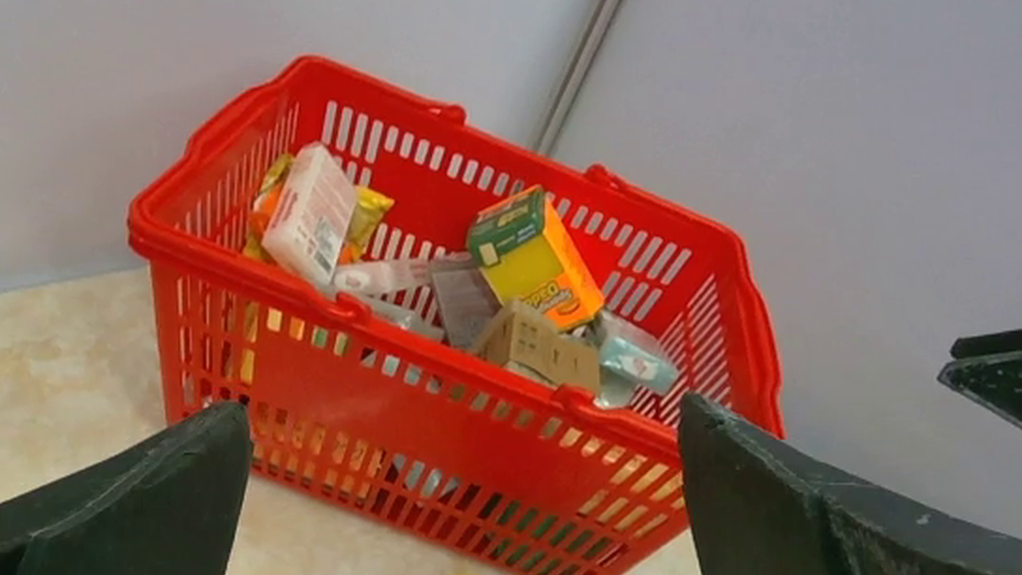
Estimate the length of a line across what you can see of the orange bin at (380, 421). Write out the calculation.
Real size: about 35.4 cm
Edge pixels: (372, 517), (527, 151)
Size in the image = sqrt((527 - 372)^2 + (517 - 151)^2) = 397 px
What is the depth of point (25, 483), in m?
0.542
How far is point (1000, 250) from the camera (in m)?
0.688
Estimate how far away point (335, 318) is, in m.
0.432
